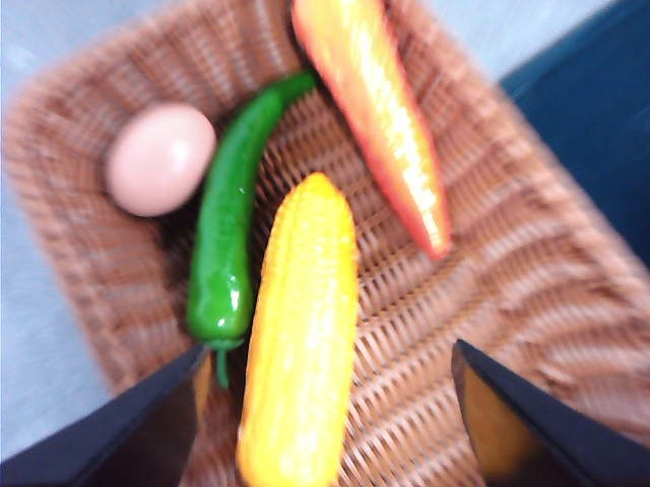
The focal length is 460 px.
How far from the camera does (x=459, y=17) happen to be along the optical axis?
0.28 meters

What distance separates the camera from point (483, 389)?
10.0 centimetres

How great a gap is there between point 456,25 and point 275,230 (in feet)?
0.58

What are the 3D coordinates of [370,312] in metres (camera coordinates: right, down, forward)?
(0.019, 0.035, 0.231)

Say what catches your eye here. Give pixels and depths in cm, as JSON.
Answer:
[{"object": "red carrot", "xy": [376, 101], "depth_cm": 21.2}, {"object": "corn", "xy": [300, 345], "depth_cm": 18.4}, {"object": "green pepper", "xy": [229, 233], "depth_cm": 21.5}, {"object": "wicker basket", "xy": [508, 264], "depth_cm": 21.7}]

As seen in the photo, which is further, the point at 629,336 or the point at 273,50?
the point at 273,50

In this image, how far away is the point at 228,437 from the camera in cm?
19.9

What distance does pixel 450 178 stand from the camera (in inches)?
8.92

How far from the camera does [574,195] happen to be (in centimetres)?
18.8

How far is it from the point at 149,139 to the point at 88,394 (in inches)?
5.34

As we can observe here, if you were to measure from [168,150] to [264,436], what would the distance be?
0.14m

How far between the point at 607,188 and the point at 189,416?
23.9 centimetres

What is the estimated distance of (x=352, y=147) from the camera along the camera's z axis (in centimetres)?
25.2

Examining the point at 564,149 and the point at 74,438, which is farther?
the point at 564,149

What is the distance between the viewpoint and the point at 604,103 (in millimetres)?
260

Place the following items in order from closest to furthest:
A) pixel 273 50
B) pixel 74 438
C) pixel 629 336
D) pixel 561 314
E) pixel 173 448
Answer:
pixel 74 438 < pixel 173 448 < pixel 629 336 < pixel 561 314 < pixel 273 50

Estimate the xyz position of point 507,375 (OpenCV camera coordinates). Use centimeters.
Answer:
(3.7, 2.8, 9.9)

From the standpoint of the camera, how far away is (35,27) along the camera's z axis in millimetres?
295
